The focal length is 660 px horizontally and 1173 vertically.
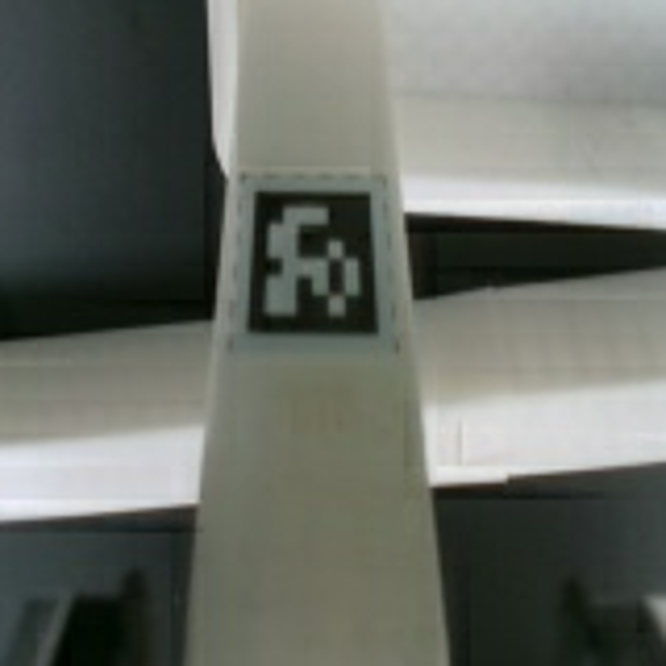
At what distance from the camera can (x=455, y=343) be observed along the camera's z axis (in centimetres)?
22.3

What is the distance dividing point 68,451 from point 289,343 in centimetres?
14.5

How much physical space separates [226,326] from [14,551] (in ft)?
0.727

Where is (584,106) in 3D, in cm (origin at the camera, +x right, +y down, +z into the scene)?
(7.5, -3.8, 19.9)

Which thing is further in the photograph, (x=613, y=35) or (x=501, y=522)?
(x=501, y=522)

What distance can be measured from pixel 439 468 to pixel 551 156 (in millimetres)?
68

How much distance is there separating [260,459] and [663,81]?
0.528ft

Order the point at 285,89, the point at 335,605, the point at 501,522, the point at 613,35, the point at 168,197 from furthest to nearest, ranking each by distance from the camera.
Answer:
1. the point at 501,522
2. the point at 168,197
3. the point at 613,35
4. the point at 285,89
5. the point at 335,605

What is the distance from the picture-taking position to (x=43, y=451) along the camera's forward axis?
0.218 meters

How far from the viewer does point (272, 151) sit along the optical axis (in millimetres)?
121

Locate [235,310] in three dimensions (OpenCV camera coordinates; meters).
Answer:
(-0.015, -0.002, 0.103)

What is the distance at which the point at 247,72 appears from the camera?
0.433 feet

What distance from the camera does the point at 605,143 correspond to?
19.0cm

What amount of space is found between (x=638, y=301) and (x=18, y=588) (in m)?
0.259

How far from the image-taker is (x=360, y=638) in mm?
80

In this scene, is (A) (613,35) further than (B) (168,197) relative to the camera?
No

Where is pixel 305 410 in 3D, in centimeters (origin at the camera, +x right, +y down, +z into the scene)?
(-0.4, 0.6, 9.5)

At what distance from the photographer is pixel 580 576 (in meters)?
0.291

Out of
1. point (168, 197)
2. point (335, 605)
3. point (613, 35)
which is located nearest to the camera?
point (335, 605)

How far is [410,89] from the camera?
0.197 meters

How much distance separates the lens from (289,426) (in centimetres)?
9.3

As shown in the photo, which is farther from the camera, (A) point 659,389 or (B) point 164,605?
(B) point 164,605

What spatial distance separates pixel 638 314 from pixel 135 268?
170 mm
